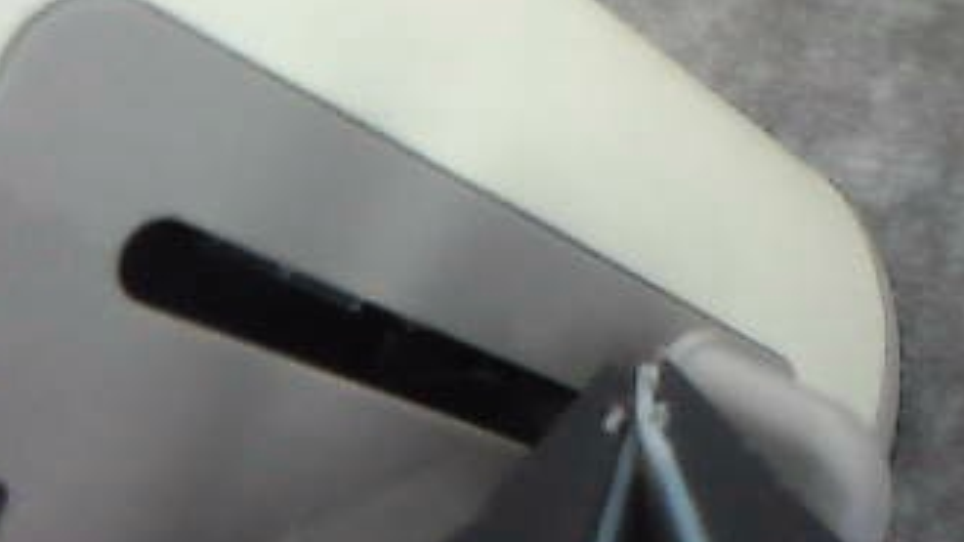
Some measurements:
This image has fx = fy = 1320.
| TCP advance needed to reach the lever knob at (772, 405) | 2.5 cm |
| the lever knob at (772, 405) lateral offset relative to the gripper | 1.4 cm to the right |
